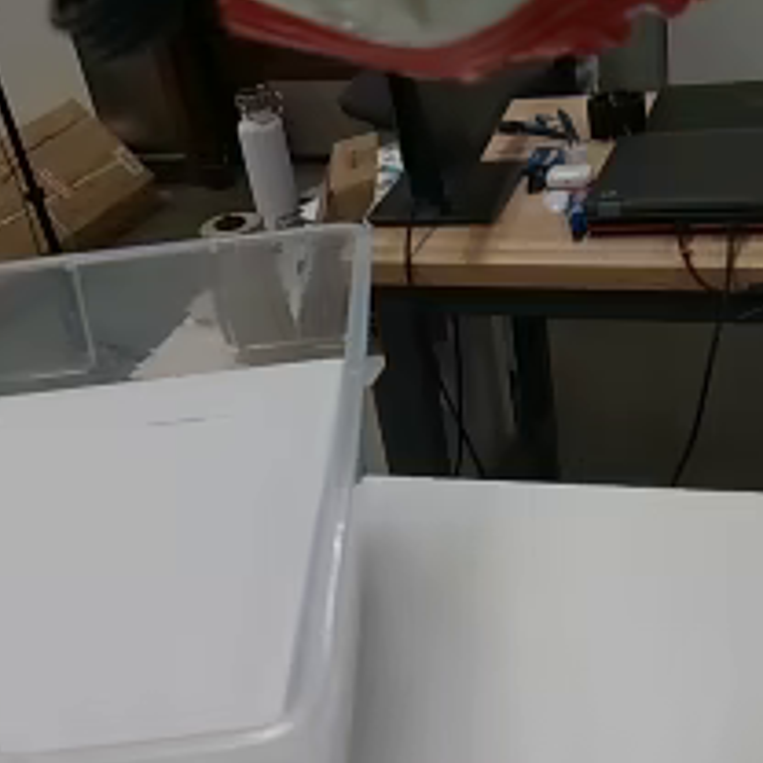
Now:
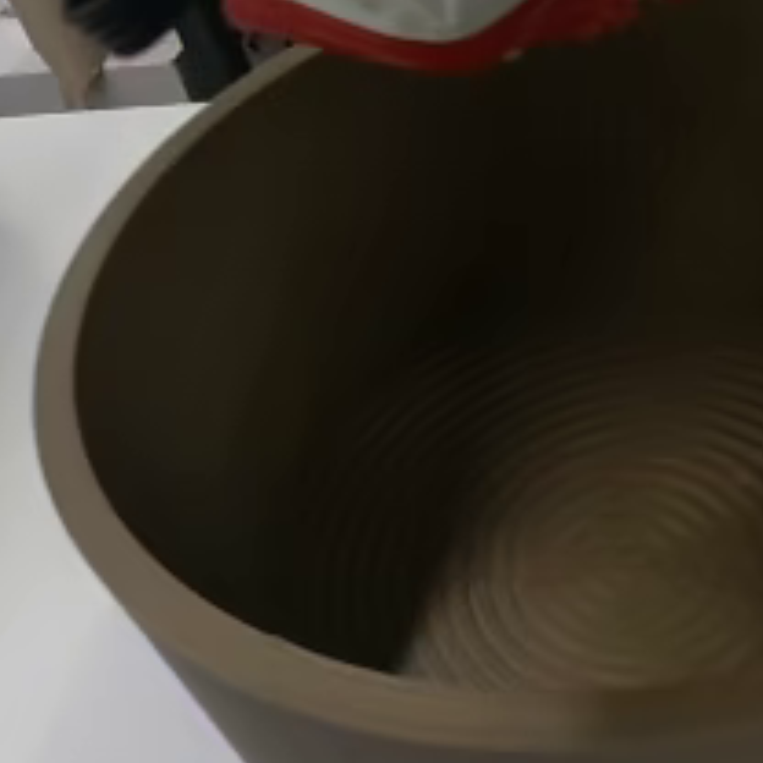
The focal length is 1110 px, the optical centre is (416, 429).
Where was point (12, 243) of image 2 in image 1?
[435, 599]
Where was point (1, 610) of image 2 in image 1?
out of view
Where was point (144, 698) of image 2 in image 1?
out of view
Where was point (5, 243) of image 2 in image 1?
[428, 599]
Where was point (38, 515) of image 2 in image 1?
out of view
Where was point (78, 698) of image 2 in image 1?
out of view
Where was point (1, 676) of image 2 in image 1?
out of view
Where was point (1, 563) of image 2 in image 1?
out of view
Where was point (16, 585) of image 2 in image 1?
out of view
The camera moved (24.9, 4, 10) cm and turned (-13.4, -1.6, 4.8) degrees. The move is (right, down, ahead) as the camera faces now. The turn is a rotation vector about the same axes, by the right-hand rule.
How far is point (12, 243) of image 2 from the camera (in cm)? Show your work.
Same point in image 1: (435, 599)
Lens distortion: small
With the camera's turn undone = (435, 599) rotated by (13.4, 1.6, -4.8) degrees = (469, 335)
Parallax in x = 469 - 12 = 457 px
Pixels from centre = 469 - 416 = 53 px
Depth = (focal length * move right - pixels from centre * move ahead) / parallax = (1110 * 24.9 - 53 * 10) / 457 = (27639 - 530) / 457 = 27109 / 457 = 59.3 cm
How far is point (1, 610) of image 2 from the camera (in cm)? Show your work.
Same point in image 1: out of view, so can't triangulate
Estimated depth: about 42.9 cm
